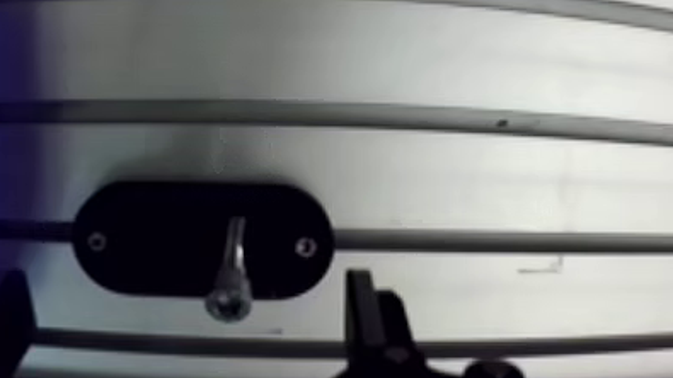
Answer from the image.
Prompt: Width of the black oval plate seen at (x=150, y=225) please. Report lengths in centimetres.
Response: Approximately 4.4 centimetres.

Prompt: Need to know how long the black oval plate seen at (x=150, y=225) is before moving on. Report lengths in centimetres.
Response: Approximately 10.3 centimetres.

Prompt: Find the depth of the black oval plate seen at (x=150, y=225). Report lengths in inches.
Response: Approximately 9.8 inches.

